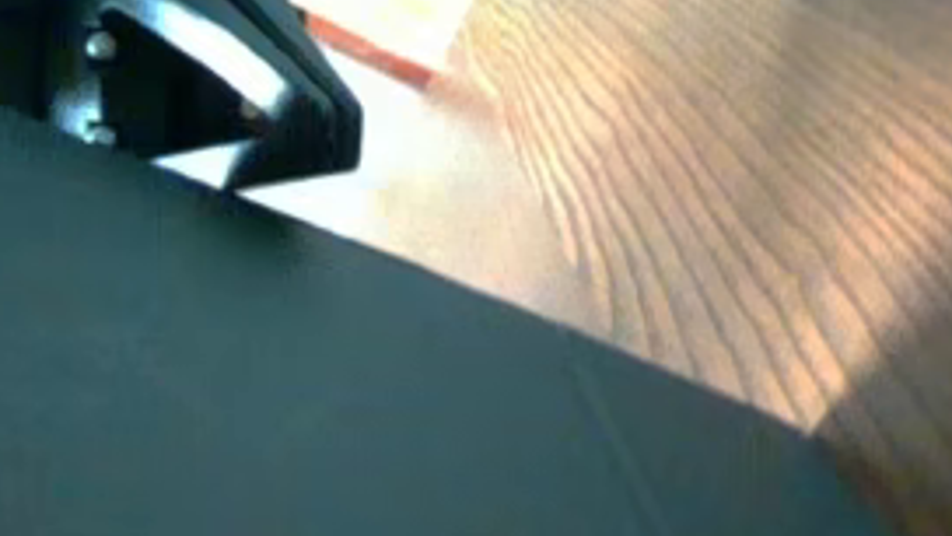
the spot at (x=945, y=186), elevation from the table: 0cm.
